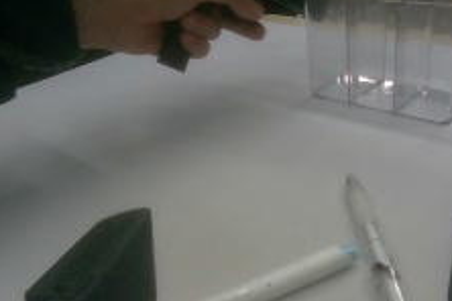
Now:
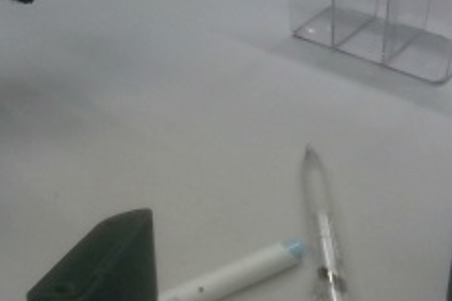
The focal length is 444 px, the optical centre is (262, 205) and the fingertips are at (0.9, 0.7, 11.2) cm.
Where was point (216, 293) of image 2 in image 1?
[283, 288]
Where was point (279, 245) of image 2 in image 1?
[335, 247]
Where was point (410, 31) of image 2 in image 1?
[414, 88]
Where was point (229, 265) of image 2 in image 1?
[291, 264]
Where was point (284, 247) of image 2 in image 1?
[340, 249]
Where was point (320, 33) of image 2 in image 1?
[338, 93]
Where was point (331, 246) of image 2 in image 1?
[382, 247]
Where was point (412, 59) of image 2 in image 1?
[419, 108]
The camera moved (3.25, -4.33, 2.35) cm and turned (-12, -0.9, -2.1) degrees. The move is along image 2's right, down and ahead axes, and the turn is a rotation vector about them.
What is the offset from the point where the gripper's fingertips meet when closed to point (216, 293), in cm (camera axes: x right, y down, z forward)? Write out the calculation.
In image 1: (283, 288)
Lens distortion: small
Without the rotation = (283, 288) rotated by (12, 0.9, 2.1) degrees = (288, 195)
Disparity in y = 195 - 293 = -98 px
Pixels from centre = 195 - 205 = -10 px
Depth = (focal length * move down - pixels from centre * move ahead) / disparity = (444 * (-4.33) - (-10) * 2.35) / (-98) = (-1922.52 - (-23.5)) / (-98) = -1899.02 / (-98) = 19.4 cm
Right of the camera = (x - centre x) * depth / focal length = (216 - 262) * 19.4 / 444 = -2.0 cm
Down from the camera = (y - centre y) * depth / focal length = (293 - 205) * 19.4 / 444 = 3.8 cm
Offset = (right, down, depth) - fingertips = (-2.0, 3.8, 19.4) - (0.9, 0.7, 11.2) = (-2.9, 3.1, 8.2) cm
Is that point where the fingertips would close? no
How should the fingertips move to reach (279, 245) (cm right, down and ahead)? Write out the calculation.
In image 1: (335, 247)
Lens distortion: small
Without the rotation = (335, 247) rotated by (12, 0.9, 2.1) degrees = (342, 156)
Disparity in y = 156 - 245 = -89 px
Pixels from centre = 156 - 205 = -49 px
Depth = (focal length * move down - pixels from centre * move ahead) / disparity = (444 * (-4.33) - (-49) * 2.35) / (-89) = (-1922.52 - (-115.15)) / (-89) = -1807.37 / (-89) = 20.3 cm
Right of the camera = (x - centre x) * depth / focal length = (279 - 262) * 20.3 / 444 = 0.8 cm
Down from the camera = (y - centre y) * depth / focal length = (245 - 205) * 20.3 / 444 = 1.8 cm
Offset = (right, down, depth) - fingertips = (0.8, 1.8, 20.3) - (0.9, 0.7, 11.2) = (-0.1, 1.1, 9.1) cm
Is that point where the fingertips would close? no
